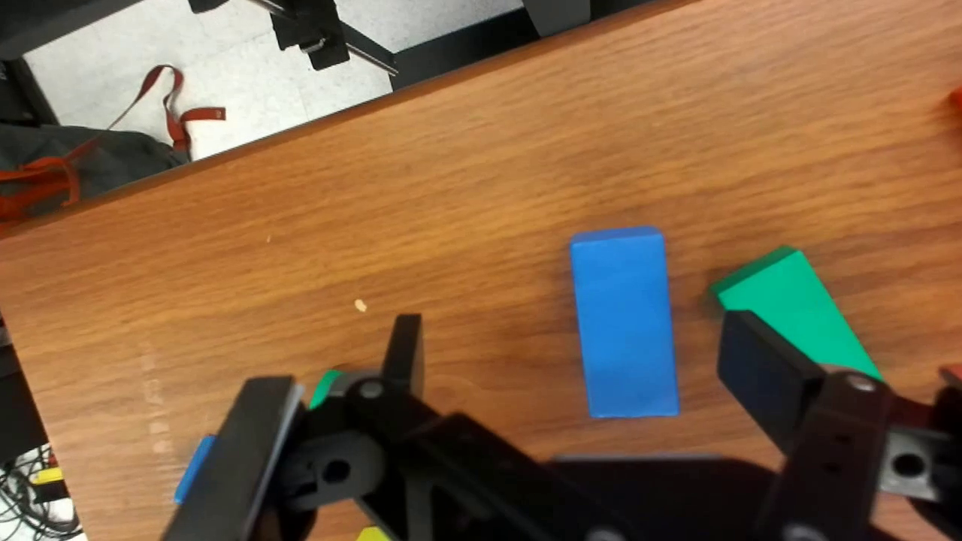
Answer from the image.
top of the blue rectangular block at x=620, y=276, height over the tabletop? 3.8 cm
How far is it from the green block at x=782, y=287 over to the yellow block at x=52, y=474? 158.9 cm
